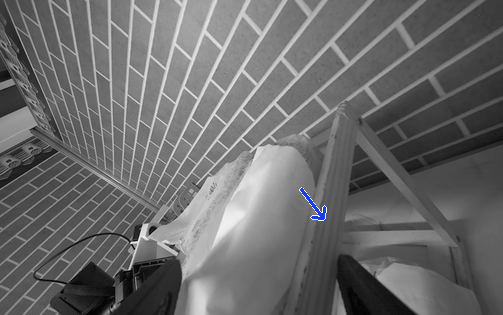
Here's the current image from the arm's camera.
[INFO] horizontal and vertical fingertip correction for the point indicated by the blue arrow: right 0.039 m, up 0.016 m
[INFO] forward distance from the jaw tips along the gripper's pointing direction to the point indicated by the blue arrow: 0.016 m
